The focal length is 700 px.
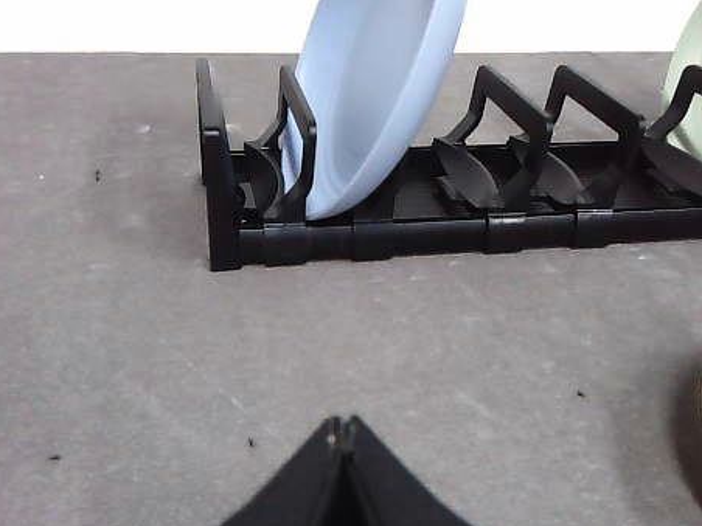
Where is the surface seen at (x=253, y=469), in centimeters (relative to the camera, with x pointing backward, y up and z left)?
(-26.6, -7.9, 3.7)

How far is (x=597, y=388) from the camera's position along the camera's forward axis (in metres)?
0.320

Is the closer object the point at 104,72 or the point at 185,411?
the point at 185,411

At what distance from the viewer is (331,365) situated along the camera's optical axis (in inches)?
12.66

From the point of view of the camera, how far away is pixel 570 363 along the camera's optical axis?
13.16 inches

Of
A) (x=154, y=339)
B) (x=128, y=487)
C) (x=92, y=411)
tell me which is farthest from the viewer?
(x=154, y=339)

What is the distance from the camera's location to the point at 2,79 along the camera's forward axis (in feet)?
1.982

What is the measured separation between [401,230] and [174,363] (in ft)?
0.493

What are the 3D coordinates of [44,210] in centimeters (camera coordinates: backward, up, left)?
(-42.3, 3.1, 18.3)

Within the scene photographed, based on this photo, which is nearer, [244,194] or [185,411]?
[185,411]

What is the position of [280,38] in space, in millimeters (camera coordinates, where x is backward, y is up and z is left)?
(-727, 228, 72)

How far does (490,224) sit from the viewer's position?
40.9 centimetres

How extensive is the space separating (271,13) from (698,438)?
0.570 metres

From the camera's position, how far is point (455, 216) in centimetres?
41.1

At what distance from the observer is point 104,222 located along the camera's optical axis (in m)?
0.415

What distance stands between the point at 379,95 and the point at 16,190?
0.233m

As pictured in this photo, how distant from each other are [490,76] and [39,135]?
31.9 cm

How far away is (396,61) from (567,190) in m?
0.136

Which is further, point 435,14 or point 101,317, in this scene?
point 101,317

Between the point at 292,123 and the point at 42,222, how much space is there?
0.515 ft

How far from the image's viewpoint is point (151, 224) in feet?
1.370

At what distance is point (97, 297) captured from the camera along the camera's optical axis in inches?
13.91

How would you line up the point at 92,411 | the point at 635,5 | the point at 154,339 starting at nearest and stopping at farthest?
the point at 92,411 → the point at 154,339 → the point at 635,5
